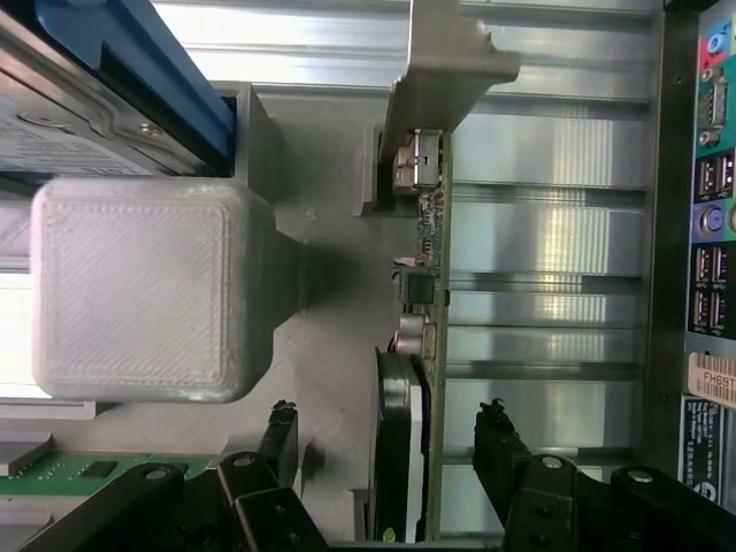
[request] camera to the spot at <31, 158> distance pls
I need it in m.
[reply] Approx. 0.138 metres.
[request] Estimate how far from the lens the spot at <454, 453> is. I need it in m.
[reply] Approx. 0.206 metres.
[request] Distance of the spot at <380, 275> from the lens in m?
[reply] Approx. 0.197 metres.
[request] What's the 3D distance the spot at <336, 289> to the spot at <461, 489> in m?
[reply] Approx. 0.109 metres.
